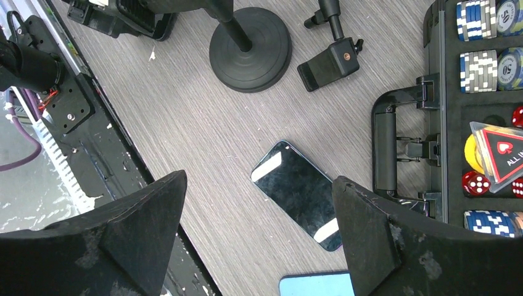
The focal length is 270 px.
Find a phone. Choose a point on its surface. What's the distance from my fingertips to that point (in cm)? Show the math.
Where the fingertips would meet: pixel (257, 179), depth ≈ 14.9 cm
Phone: pixel (291, 181), depth ≈ 34.2 cm
Forward = object depth − fingertip depth = 34.2 − 14.9 = 19.3 cm
Right of the fingertips ≈ 4.0 cm
Down from the fingertips ≈ 2.5 cm
Distance = √(forward² + right² + down²) = √(19.3² + 4.0² + 2.5²) = 19.9 cm
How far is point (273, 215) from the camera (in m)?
0.357
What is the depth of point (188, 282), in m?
0.384
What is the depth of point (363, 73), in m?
0.331
